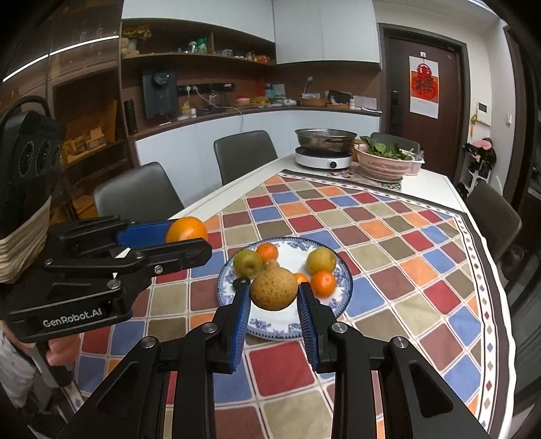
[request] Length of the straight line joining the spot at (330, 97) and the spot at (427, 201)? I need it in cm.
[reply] 168.1 centimeters.
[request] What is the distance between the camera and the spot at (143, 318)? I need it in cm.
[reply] 27.2 centimeters.
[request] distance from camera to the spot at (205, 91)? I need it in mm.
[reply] 1339 millimeters.
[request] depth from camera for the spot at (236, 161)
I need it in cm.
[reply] 92.0 centimeters.
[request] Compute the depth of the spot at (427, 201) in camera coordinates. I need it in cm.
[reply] 55.8 centimeters.
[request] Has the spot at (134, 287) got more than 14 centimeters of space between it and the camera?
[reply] No.
